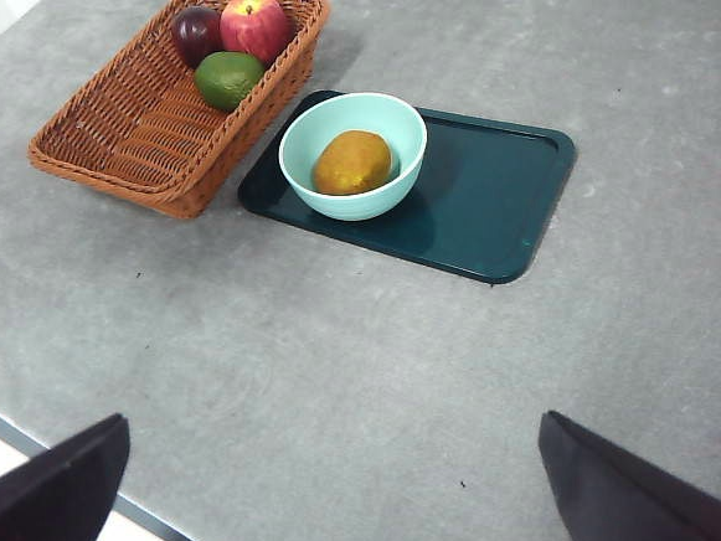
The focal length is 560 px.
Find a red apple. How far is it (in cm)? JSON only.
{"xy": [256, 25], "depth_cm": 54.7}
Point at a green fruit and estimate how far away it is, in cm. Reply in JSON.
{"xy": [227, 77], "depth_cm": 53.7}
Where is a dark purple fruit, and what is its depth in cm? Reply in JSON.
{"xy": [196, 30], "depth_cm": 57.5}
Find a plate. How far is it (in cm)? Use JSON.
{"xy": [492, 186], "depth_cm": 47.3}
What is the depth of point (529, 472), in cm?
34.8
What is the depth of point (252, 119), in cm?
53.0
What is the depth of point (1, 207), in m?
0.582
